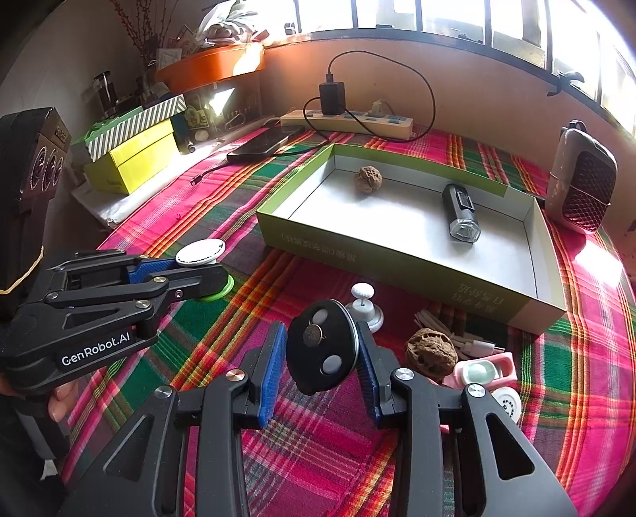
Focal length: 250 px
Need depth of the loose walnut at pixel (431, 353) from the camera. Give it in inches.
4.2in.
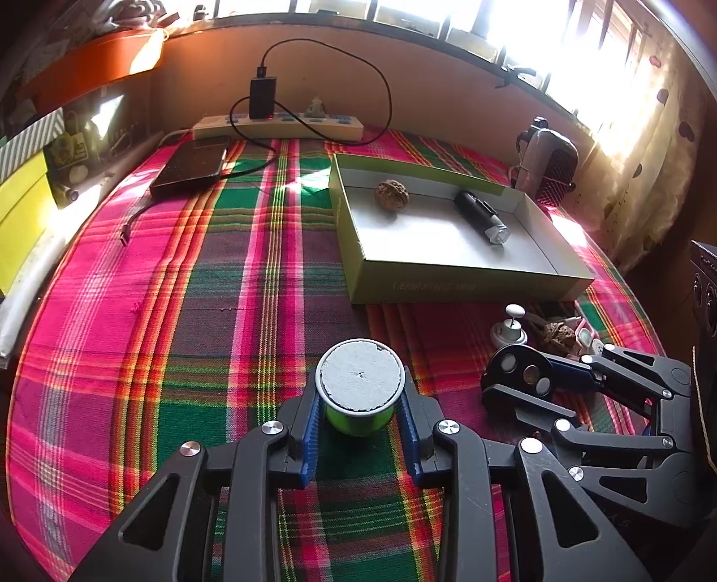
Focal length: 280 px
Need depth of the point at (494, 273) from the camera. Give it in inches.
6.3in.
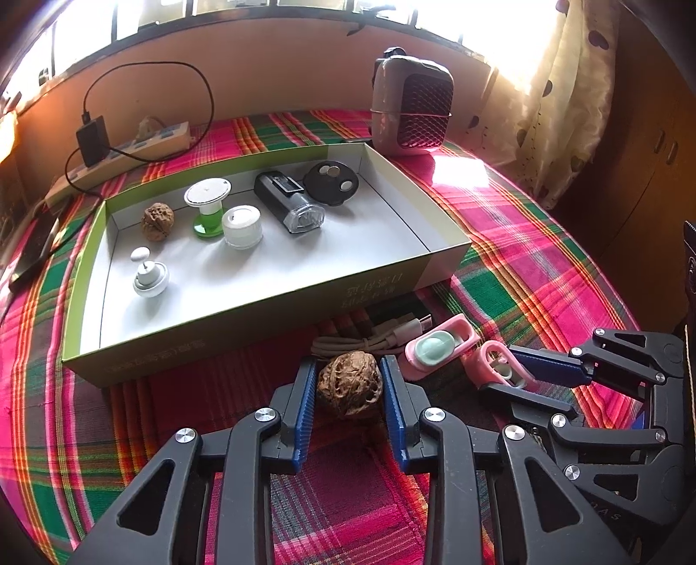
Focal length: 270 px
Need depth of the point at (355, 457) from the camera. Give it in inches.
4.1in.
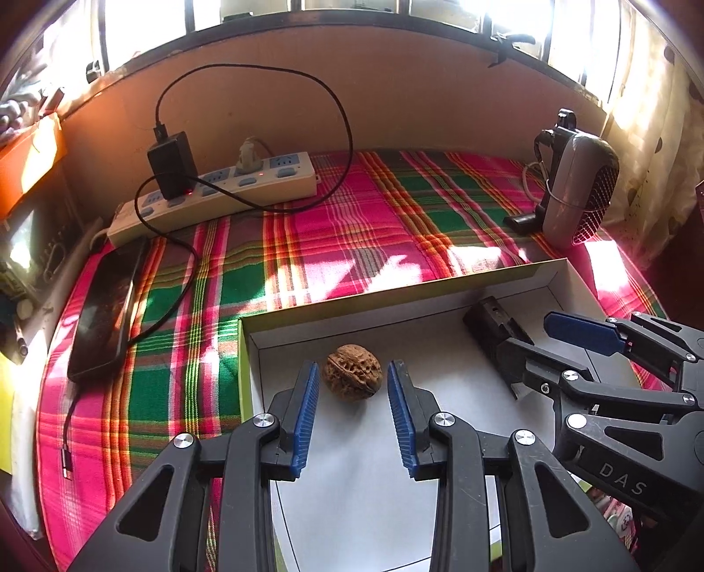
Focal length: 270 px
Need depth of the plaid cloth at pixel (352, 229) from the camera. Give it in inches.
9.0in.
